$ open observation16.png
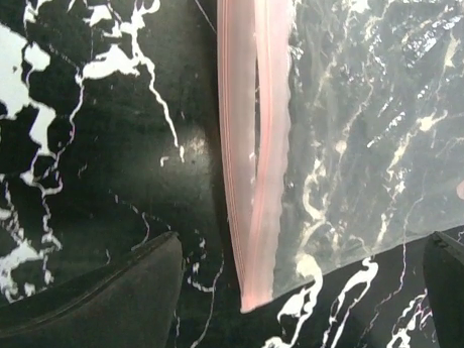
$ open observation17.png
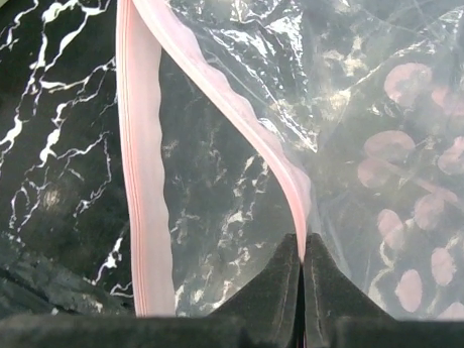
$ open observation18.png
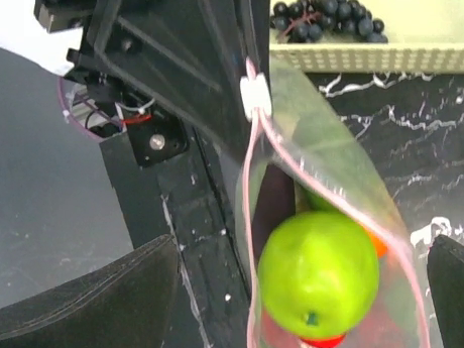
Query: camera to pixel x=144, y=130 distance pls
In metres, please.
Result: 0.585
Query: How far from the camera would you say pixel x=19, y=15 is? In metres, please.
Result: 0.425
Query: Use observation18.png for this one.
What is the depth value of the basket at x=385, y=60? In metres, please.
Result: 0.471
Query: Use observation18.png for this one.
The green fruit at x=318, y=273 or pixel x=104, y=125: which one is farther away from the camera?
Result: pixel x=104, y=125
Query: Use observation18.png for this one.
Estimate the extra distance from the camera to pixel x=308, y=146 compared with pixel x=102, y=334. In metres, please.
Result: 0.081
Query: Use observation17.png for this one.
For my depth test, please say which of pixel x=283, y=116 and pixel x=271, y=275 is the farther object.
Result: pixel x=283, y=116
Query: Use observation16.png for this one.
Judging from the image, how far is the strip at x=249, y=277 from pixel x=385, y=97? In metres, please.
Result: 0.117
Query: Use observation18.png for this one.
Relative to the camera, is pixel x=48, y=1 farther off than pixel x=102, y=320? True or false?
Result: True.
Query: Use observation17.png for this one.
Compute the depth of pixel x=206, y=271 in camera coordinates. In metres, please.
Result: 0.375
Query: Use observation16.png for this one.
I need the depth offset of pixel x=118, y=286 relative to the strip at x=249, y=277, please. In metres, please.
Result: -0.124
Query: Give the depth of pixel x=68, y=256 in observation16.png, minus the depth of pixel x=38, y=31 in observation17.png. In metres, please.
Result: -0.223
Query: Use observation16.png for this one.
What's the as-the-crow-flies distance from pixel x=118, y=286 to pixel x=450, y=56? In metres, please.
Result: 0.203
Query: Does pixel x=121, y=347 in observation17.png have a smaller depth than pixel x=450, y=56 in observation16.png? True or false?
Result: True.
